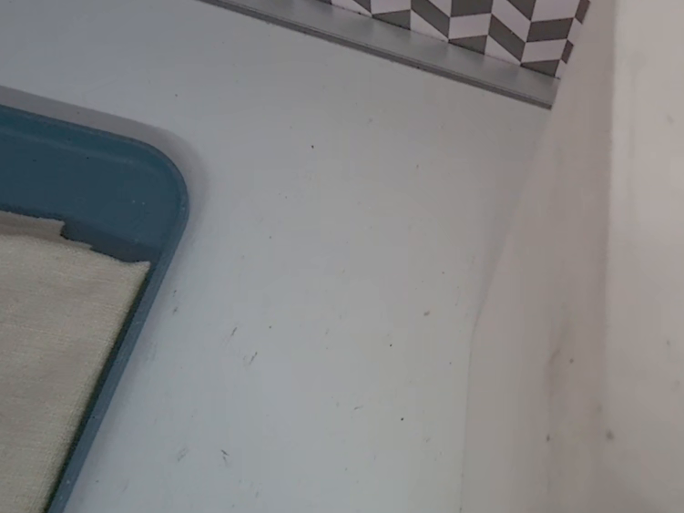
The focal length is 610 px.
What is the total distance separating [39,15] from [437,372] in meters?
0.29

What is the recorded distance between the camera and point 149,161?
14.76 inches

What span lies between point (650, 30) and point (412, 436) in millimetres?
276

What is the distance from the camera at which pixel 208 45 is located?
41.4 centimetres

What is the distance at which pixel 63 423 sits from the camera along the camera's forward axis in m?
0.34

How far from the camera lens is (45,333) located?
1.145 feet

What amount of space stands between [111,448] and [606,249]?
1.006ft

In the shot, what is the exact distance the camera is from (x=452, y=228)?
368mm

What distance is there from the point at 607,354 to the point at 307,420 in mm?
274

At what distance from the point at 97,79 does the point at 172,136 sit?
5.0 cm

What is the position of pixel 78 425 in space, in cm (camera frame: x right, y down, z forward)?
(-10.7, 6.9, 35.1)

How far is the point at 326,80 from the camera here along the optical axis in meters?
0.40

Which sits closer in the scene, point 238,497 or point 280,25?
point 238,497

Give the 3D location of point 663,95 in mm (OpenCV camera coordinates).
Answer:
(49, -24, 86)

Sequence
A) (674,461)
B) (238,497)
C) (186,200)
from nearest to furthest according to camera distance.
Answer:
(674,461) < (238,497) < (186,200)

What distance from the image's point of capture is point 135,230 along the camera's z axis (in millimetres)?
372

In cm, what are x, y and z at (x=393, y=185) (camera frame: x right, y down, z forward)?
(3.1, -3.8, 37.8)

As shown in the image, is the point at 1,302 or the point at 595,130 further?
the point at 1,302

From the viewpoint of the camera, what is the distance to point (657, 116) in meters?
0.09

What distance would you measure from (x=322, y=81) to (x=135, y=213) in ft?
0.39

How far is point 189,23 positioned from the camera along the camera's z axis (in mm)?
420

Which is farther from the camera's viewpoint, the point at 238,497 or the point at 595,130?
the point at 238,497

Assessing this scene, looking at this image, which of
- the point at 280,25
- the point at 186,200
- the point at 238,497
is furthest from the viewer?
the point at 280,25
